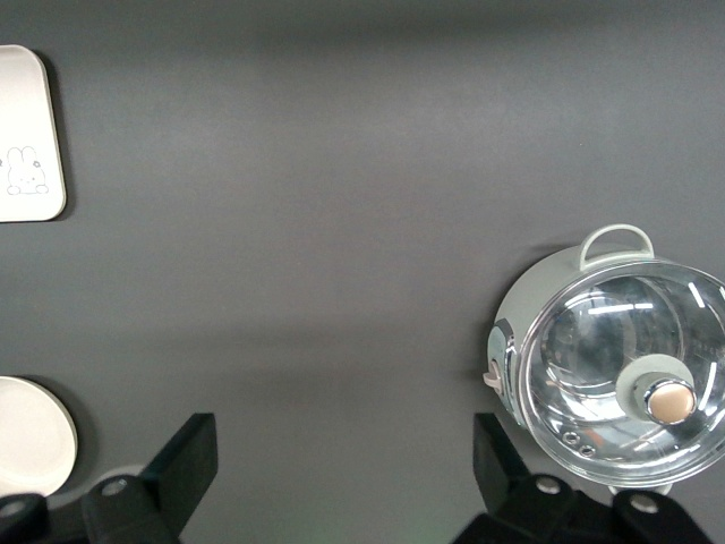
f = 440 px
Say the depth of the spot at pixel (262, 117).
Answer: From the viewpoint of this photo, the spot at pixel (262, 117) is 0.553 m away.
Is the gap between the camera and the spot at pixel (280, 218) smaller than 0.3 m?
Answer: no
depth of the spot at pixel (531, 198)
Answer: The spot at pixel (531, 198) has a depth from the camera of 0.544 m.
